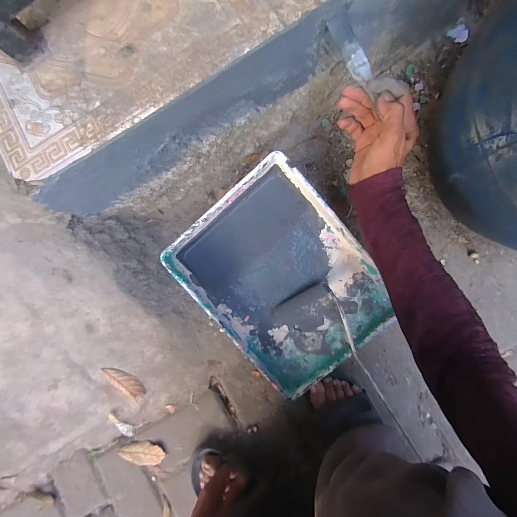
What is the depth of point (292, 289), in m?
0.43
